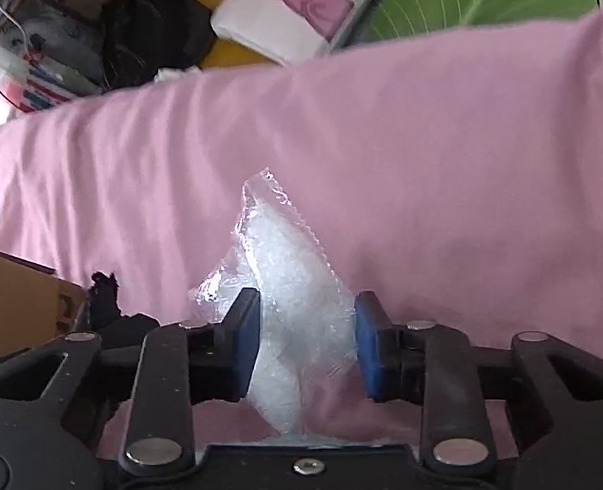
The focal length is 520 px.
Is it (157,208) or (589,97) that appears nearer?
(589,97)

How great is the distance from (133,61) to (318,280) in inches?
42.06

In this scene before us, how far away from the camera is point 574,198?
15.0 centimetres

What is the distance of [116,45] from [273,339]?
113.7 centimetres

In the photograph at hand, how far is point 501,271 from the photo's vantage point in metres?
0.162

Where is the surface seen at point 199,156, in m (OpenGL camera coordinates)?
(-0.053, 0.045, -0.264)

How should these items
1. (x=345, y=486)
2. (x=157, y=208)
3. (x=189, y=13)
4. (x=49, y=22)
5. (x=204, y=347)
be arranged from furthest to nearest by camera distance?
(x=49, y=22), (x=189, y=13), (x=157, y=208), (x=204, y=347), (x=345, y=486)

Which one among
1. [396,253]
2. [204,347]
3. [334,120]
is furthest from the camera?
[334,120]

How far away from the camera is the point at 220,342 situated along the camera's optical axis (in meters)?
0.105

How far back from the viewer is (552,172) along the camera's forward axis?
15.5 centimetres

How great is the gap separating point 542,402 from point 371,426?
106 millimetres

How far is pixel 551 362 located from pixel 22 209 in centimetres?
44.2

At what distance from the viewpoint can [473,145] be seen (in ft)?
0.574

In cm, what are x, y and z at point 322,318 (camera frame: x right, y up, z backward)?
(0.5, -2.0, -13.9)

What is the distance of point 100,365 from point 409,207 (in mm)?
129

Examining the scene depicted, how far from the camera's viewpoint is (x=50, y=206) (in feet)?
1.198

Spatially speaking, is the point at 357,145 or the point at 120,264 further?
the point at 120,264

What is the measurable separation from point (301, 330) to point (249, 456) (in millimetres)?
79

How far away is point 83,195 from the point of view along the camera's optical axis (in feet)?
1.110

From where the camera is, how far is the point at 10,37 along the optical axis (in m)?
1.095

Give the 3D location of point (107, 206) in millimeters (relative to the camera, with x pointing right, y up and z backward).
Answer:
(-124, 22, -318)

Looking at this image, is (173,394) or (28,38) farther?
(28,38)

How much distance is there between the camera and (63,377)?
7.7 centimetres
